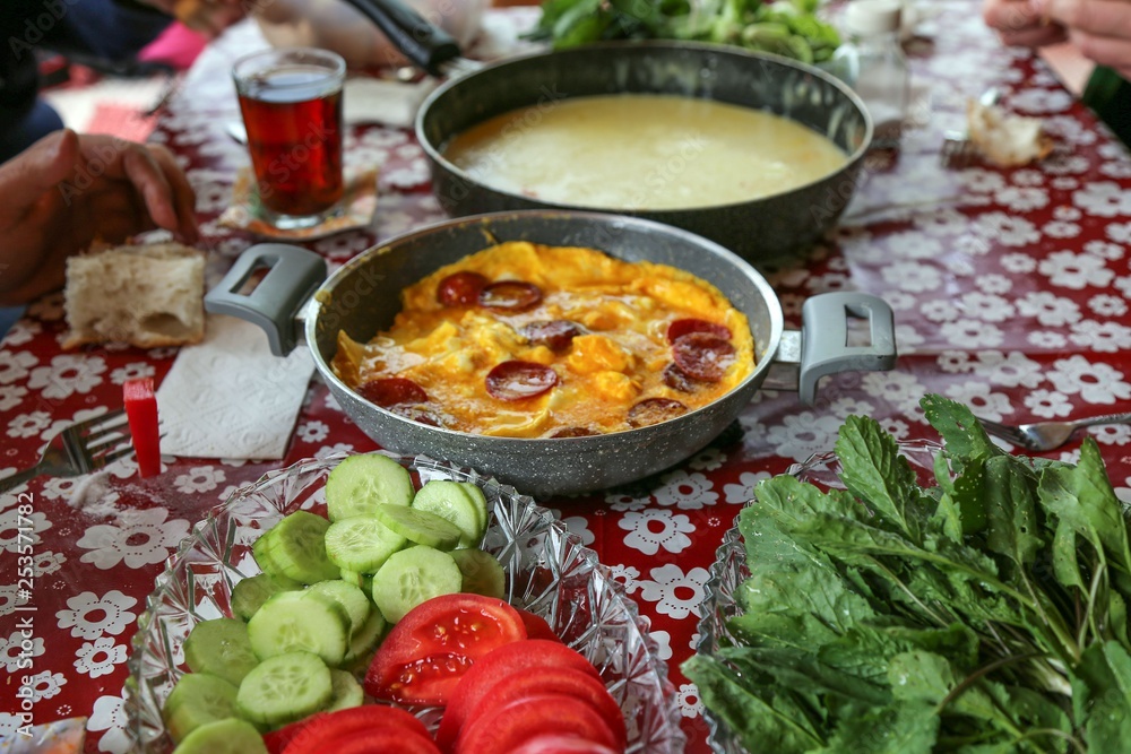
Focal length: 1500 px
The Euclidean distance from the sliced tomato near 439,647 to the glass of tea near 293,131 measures 372 millimetres.
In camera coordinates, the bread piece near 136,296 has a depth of 733 millimetres.
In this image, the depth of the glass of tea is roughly 805 millimetres.
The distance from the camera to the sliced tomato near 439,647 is 528 millimetres.
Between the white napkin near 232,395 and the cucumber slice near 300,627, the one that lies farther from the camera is the white napkin.
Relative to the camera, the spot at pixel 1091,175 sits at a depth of 898 millimetres.
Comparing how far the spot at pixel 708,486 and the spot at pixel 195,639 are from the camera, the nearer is the spot at pixel 195,639.
